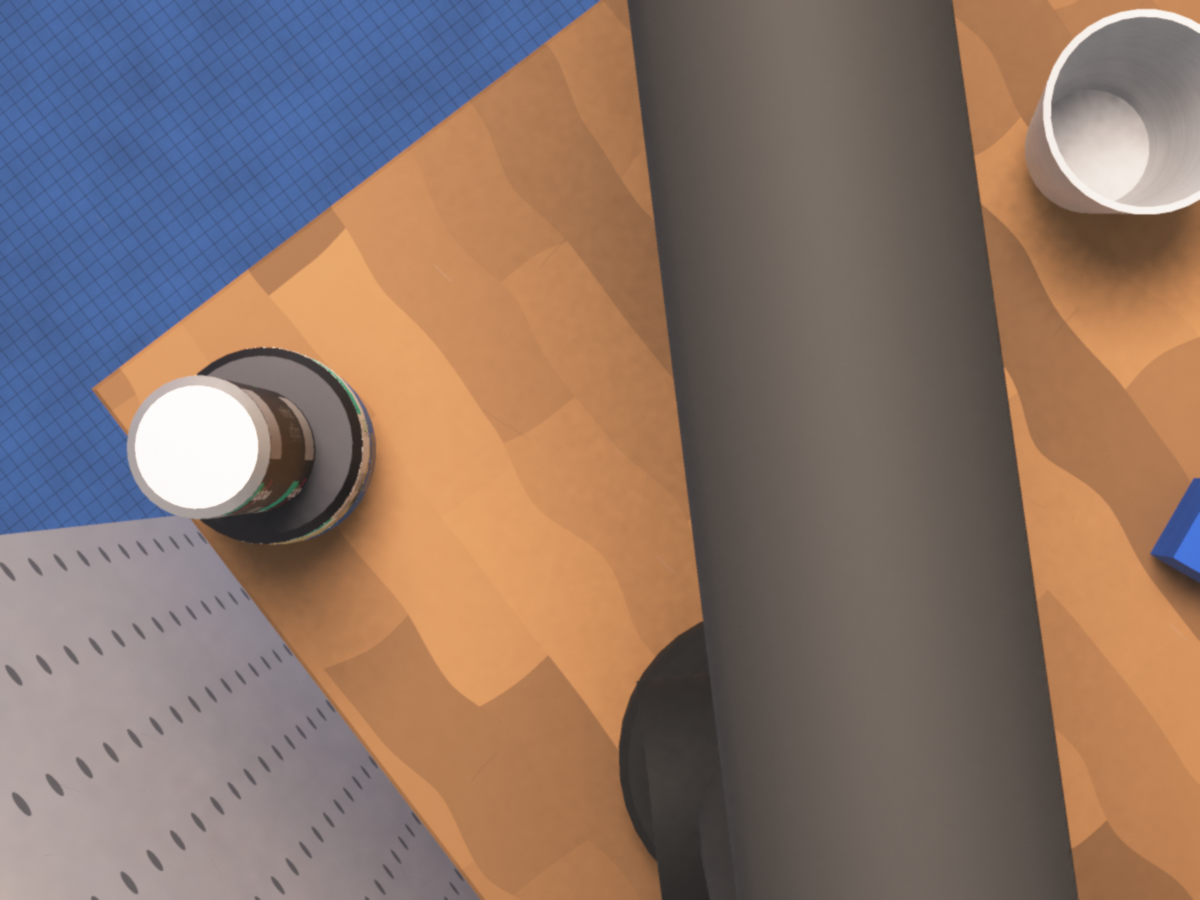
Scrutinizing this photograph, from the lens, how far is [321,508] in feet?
3.03

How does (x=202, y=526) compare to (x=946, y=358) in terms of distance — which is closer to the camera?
(x=946, y=358)

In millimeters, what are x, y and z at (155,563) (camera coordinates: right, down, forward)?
(-327, 84, 1583)

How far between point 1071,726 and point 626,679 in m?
0.21

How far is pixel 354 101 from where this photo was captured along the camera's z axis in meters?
1.93

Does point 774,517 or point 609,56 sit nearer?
point 774,517

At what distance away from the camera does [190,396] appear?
2.591 ft

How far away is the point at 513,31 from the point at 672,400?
1005mm

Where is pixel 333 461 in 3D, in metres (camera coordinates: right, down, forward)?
(-0.114, 0.005, 0.924)

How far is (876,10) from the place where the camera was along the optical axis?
0.50 metres

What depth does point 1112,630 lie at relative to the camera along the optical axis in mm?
993

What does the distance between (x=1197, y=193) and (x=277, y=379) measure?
0.40 metres

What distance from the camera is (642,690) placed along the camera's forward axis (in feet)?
2.83

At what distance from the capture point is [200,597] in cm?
164.4

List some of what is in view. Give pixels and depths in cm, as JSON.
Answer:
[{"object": "cup", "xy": [1121, 118], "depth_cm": 99.1}]

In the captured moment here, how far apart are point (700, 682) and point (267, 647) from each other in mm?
937

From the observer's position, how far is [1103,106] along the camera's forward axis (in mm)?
991

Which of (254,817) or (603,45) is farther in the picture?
(254,817)
